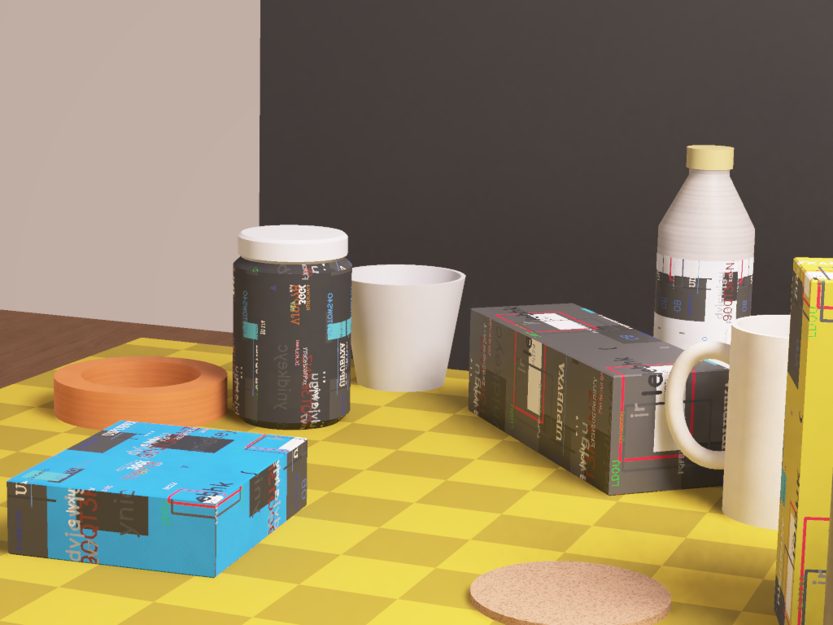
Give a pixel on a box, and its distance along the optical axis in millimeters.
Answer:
(158, 498), 919 millimeters

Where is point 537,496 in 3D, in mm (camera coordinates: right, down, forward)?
(67, 101, 1068)

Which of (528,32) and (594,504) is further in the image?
(528,32)

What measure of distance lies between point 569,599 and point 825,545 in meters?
0.127

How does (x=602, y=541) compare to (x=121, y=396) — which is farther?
(x=121, y=396)

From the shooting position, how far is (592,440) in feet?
3.562

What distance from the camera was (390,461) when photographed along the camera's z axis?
3.721 feet

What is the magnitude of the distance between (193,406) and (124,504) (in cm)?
27.8

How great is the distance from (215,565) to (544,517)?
0.649 ft

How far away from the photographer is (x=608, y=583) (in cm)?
91.0

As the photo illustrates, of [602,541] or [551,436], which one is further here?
[551,436]

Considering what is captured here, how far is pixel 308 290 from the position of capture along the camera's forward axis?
1.180 meters

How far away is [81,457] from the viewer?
3.227 feet

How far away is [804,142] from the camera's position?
149.4 centimetres

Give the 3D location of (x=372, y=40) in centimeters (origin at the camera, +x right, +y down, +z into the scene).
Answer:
(-3.6, -22.6, 160.9)

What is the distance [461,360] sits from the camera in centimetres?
162.8

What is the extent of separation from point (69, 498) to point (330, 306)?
0.297 meters

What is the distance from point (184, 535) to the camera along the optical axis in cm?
91.9
